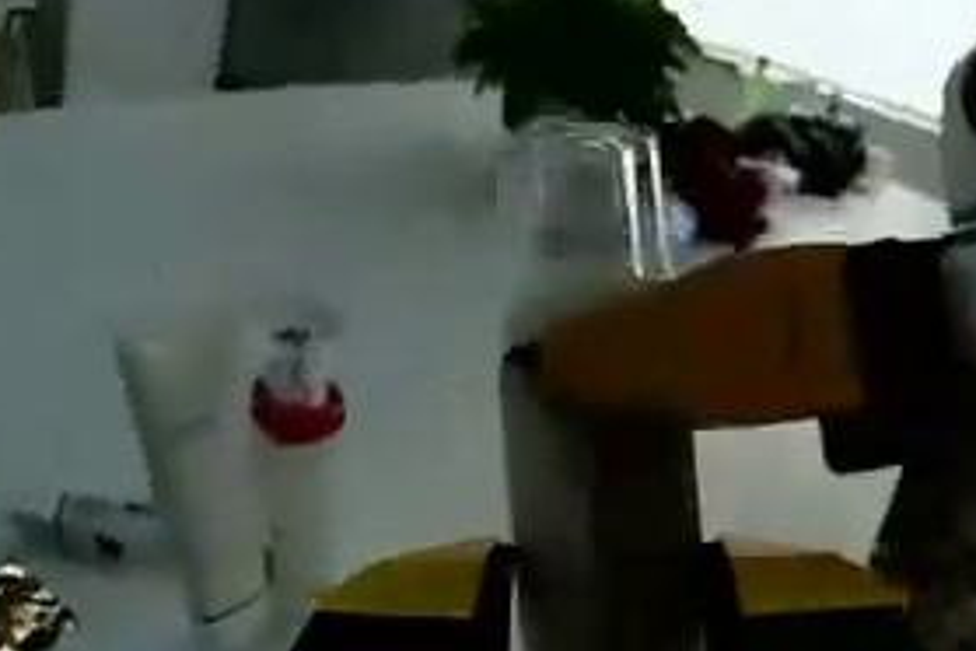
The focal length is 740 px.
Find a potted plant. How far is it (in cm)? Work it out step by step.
Location: (585, 40)
Endpoints: (463, 24), (683, 24)
Span in pixels = 683 − 463 = 220 px
Physical span ≈ 32.0 cm
Depth = focal length × physical span / span in pixels = 740 × 32.0 / 220 = 107.6 cm
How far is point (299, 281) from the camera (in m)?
0.65
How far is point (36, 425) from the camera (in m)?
0.37
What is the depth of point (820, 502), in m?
0.51
